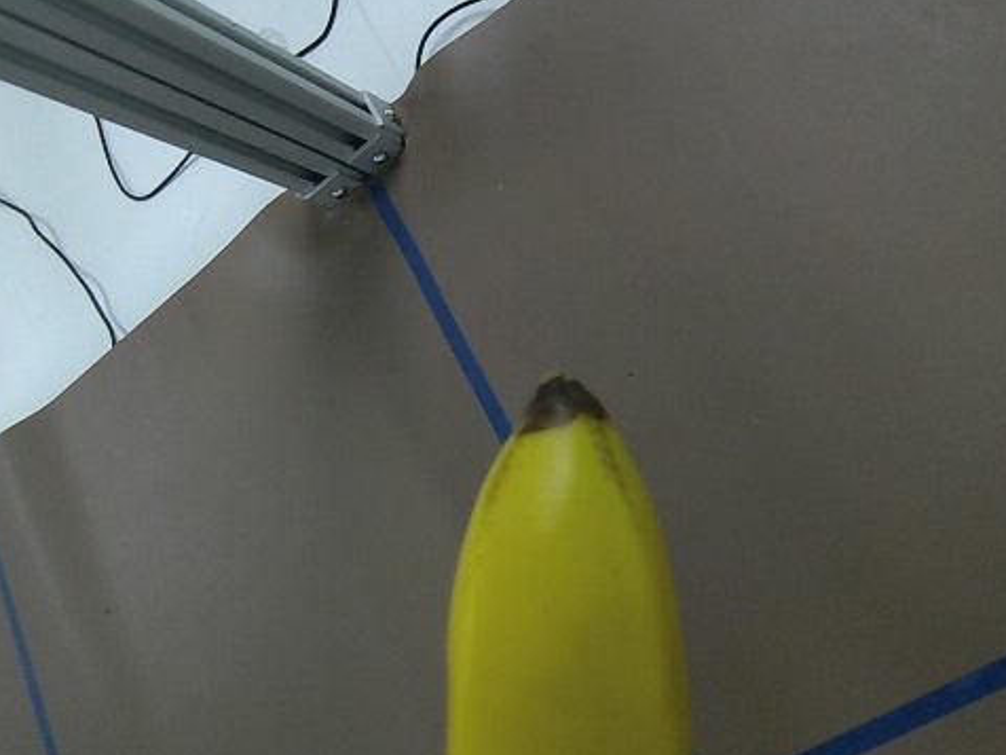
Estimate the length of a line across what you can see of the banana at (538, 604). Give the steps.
Real size ≈ 3.2 cm
Opposite edges: (453, 604), (677, 604)
Size in the image = 677 - 453 = 224 px
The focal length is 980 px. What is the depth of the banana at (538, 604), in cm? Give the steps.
Distance = focal length × real size / size in the image = 980 × 3.2 / 224 = 14.0 cm
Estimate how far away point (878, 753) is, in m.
0.404
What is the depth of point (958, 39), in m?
0.423
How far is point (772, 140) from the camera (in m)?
0.457
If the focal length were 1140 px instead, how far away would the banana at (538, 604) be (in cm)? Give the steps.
Distance = focal length × real size / size in the image = 1140 × 3.2 / 224 = 16.3 cm
